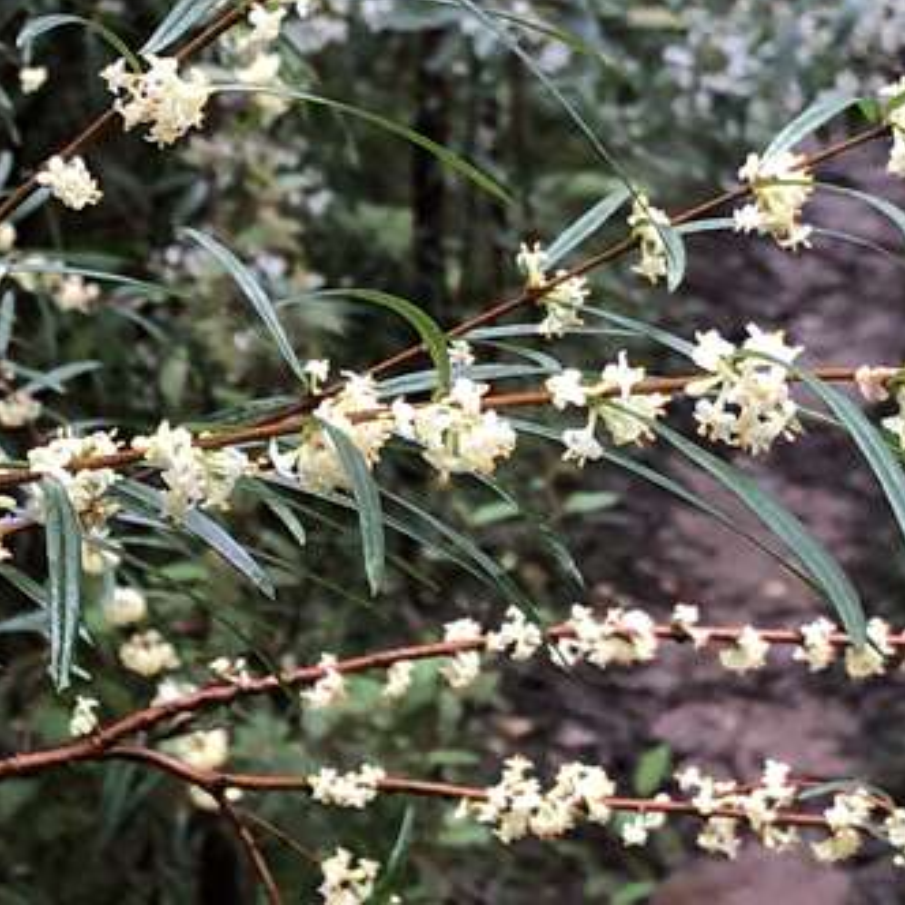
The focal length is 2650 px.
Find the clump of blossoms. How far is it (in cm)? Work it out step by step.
Pixel: (538, 802)
Edges: (456, 813), (614, 791)
Size in pixels = √((614 - 456)² + (813 - 791)²) = 160 px
Physical size ≈ 2.8 cm
Distance = focal length · physical size / size in pixels = 2650 · 2.8 / 160 = 46.4 cm
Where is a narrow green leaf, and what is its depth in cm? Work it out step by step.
Pixel: (391, 129)
Edges: (219, 85), (513, 197)
Size in pixels = √((513 - 219)² + (197 - 85)²) = 315 px
Physical size ≈ 5.0 cm
Distance = focal length · physical size / size in pixels = 2650 · 5.0 / 315 = 42.1 cm
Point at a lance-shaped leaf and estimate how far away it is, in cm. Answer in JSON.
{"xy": [898, 500], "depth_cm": 39.0}
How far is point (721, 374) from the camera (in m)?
0.391
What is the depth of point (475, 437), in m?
0.390
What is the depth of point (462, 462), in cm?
39.3
